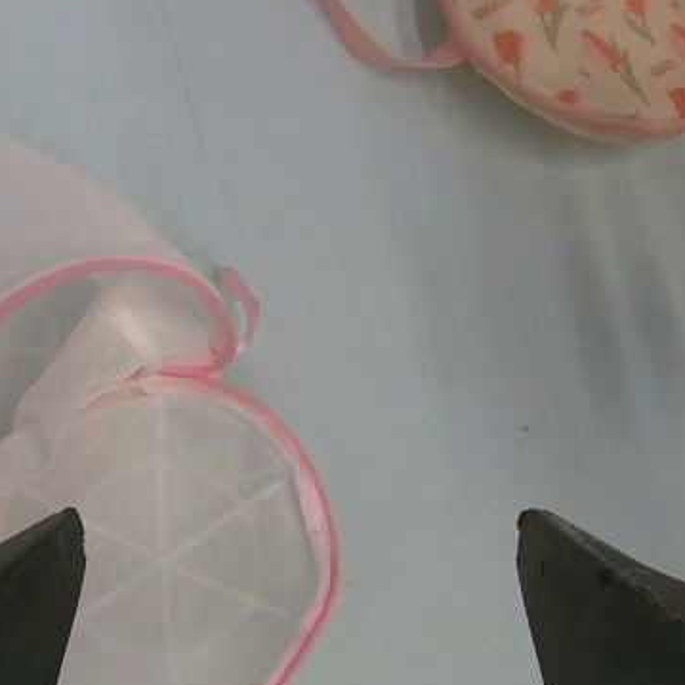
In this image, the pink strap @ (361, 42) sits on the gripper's right.
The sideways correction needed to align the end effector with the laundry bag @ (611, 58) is seventeen centimetres to the right.
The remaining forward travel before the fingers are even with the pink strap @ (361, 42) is thirty-six centimetres.
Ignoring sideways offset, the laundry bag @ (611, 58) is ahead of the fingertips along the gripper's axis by thirty-four centimetres.
